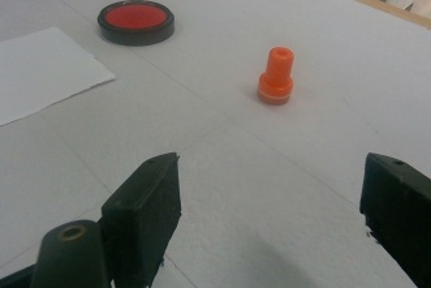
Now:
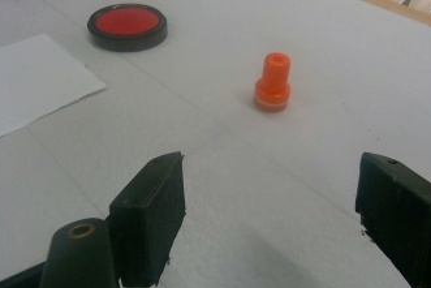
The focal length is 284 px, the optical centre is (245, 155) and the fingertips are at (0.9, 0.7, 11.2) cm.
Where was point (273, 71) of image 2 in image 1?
[277, 65]
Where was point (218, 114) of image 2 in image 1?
[222, 105]
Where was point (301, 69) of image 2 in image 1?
[303, 64]
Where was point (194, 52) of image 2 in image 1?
[200, 47]
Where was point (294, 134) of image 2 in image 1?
[296, 126]
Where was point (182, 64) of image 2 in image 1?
[189, 58]
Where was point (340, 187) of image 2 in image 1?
[342, 181]
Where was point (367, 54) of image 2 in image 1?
[368, 52]
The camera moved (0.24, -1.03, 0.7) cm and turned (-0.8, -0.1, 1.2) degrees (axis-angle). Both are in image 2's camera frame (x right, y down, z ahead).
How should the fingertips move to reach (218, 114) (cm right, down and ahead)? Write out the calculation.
Same point in image 1: (222, 105)
Lens distortion: small
Without the rotation = (222, 105) rotated by (0.8, 0.1, -1.2) degrees = (221, 101)
Shift in y = 101 - 114 = -13 px
Pixels from centre = 101 - 155 = -54 px
Depth = (focal length * move down - pixels from centre * move ahead) / shift = (284 * (-1.03) - (-54) * 0.7) / (-13) = (-292.52 - (-37.8)) / (-13) = -254.72 / (-13) = 19.6 cm
Right of the camera = (x - centre x) * depth / focal length = (218 - 245) * 19.6 / 284 = -1.9 cm
Down from the camera = (y - centre y) * depth / focal length = (114 - 155) * 19.6 / 284 = -2.8 cm
Offset = (right, down, depth) - fingertips = (-1.9, -2.8, 19.6) - (0.9, 0.7, 11.2) = (-2.8, -3.5, 8.4) cm
Between the fingers? no
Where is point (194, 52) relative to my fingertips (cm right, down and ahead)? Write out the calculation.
Same point in image 1: (200, 47)
Lens distortion: small
Without the rotation = (200, 47) rotated by (0.8, 0.1, -1.2) degrees = (198, 43)
Shift in y = 43 - 52 = -9 px, too small to triangulate
Depth by eye ~ 25.4 cm
Right of the camera = (x - centre x) * depth / focal length = (194 - 245) * 25.4 / 284 = -4.6 cm
Down from the camera = (y - centre y) * depth / focal length = (52 - 155) * 25.4 / 284 = -9.2 cm
Offset = (right, down, depth) - fingertips = (-4.6, -9.2, 25.4) - (0.9, 0.7, 11.2) = (-5.5, -9.9, 14.2) cm
Between the fingers? no
